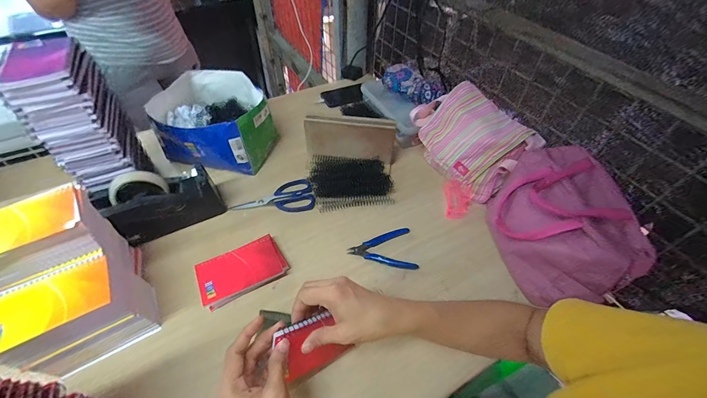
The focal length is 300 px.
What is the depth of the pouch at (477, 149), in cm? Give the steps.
Edge pixels: (412, 110), (501, 184)
Real size ≈ 24.7 cm
Size in the image = sqrt((501 - 412)^2 + (184 - 110)^2) = 116 px
Depth = focal length * real size / size in the image = 300 * 24.7 / 116 = 63.9 cm
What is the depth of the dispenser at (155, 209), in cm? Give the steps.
Edge pixels: (116, 231), (216, 186)
Real size ≈ 19.9 cm
Size in the image = sqrt((216 - 116)^2 + (231 - 186)^2) = 110 px
Depth = focal length * real size / size in the image = 300 * 19.9 / 110 = 54.3 cm
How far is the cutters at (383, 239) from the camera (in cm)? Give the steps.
Edge pixels: (349, 248), (407, 233)
Real size ≈ 11.3 cm
Size in the image = sqrt((407 - 349)^2 + (248 - 233)^2) = 60 px
Depth = focal length * real size / size in the image = 300 * 11.3 / 60 = 56.5 cm
